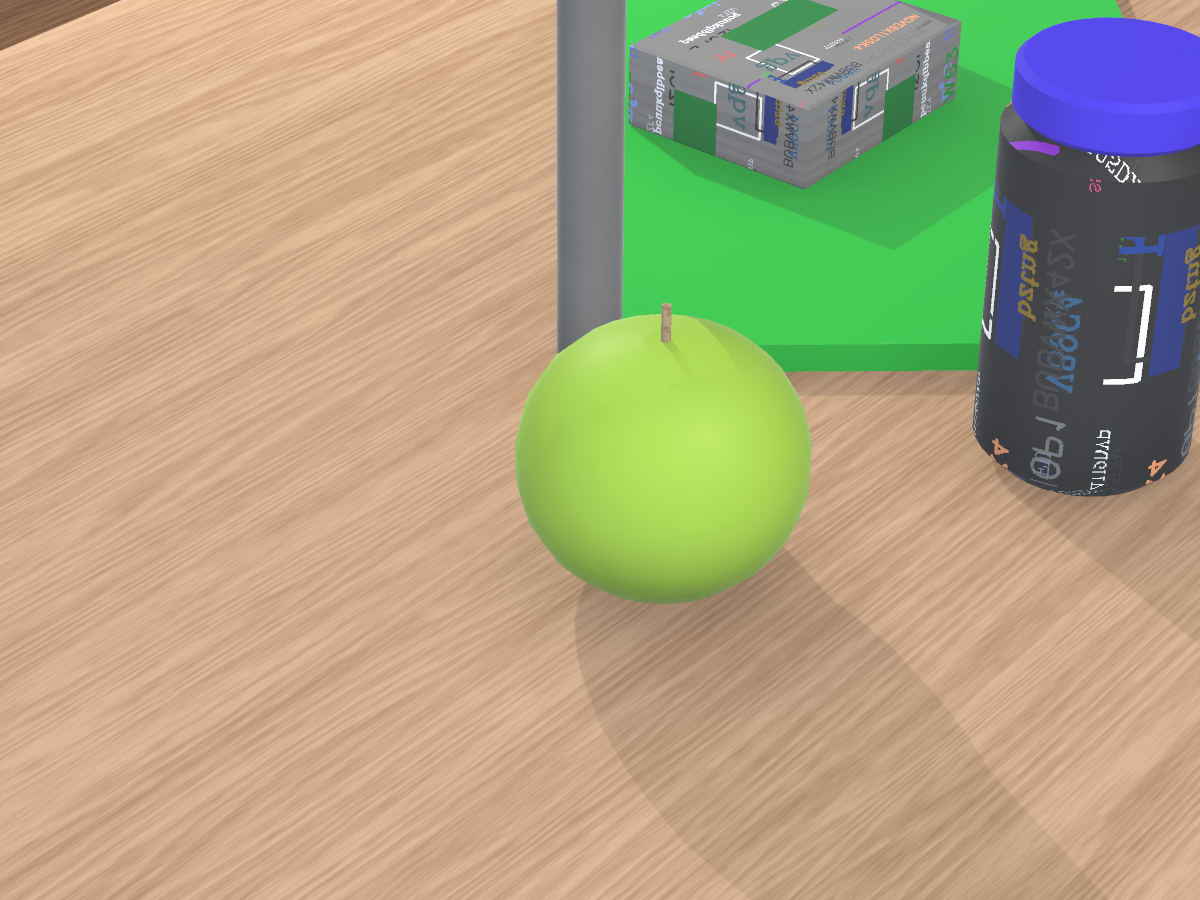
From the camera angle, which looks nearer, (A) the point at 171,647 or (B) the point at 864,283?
(A) the point at 171,647

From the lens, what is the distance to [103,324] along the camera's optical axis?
2.837ft

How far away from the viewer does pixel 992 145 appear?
94.8 cm

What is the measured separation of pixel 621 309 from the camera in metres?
0.829

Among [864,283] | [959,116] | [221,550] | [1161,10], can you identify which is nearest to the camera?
[221,550]

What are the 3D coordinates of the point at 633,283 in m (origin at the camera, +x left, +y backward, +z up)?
(-0.010, -0.869, 0.050)

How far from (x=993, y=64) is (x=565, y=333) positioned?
0.247 meters

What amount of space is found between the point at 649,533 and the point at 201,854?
13.5cm

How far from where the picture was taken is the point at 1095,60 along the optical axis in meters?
0.745

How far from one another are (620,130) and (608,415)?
118 mm

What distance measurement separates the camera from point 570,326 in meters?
0.825

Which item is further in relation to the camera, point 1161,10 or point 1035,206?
point 1161,10

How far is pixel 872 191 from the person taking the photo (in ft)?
3.019

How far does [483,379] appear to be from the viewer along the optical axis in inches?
33.06

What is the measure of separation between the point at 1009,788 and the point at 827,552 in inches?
4.11

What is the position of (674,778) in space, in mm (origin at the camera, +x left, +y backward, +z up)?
(-18, -688, -79)

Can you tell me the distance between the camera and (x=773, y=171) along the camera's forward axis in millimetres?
925

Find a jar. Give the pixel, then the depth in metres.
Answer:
(1094, 260), 0.744 metres
